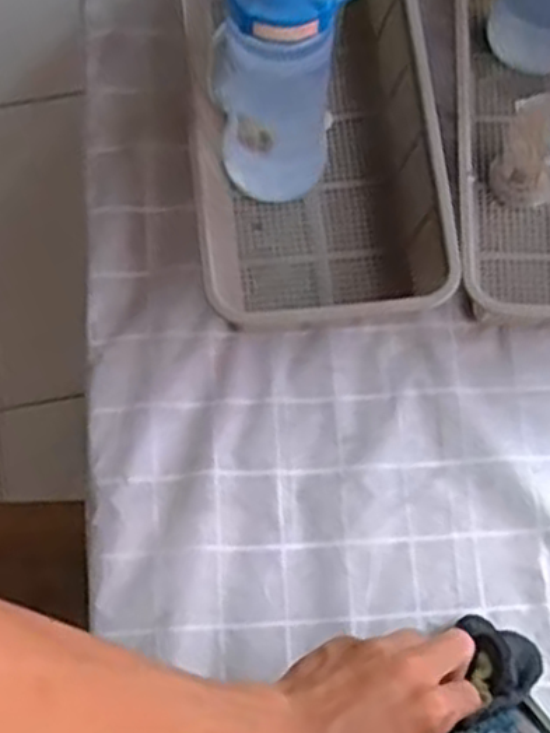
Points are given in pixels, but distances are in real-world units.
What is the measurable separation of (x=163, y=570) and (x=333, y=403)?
0.494 feet

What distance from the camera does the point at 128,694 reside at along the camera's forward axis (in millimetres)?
372

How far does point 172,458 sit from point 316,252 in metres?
0.17

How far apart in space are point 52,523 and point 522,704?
0.53 metres

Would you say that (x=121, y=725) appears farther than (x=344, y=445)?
No

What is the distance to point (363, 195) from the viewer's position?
672 millimetres

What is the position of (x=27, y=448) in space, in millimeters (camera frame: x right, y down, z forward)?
(-364, 121, 1435)

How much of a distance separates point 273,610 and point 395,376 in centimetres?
16.8

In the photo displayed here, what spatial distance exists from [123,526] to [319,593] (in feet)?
0.41

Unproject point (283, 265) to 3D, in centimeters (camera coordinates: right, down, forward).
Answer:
(0.6, -6.6, 64.7)

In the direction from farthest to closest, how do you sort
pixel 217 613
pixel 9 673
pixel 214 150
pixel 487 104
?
pixel 487 104, pixel 214 150, pixel 217 613, pixel 9 673

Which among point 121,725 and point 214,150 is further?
point 214,150

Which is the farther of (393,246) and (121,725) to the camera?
(393,246)

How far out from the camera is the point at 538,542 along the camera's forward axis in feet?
1.93

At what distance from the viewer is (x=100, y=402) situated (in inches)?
24.26

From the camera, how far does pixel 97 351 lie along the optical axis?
0.63 metres

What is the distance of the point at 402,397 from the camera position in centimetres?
62.0

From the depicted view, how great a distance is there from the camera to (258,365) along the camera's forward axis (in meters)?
0.63

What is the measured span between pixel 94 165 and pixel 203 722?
1.339 ft

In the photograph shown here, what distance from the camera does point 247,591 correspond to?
1.895ft

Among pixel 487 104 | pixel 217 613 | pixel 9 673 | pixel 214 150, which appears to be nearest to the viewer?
pixel 9 673

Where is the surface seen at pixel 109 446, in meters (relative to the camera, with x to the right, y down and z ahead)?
(-0.103, 0.050, 0.606)

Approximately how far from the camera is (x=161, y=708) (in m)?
0.39
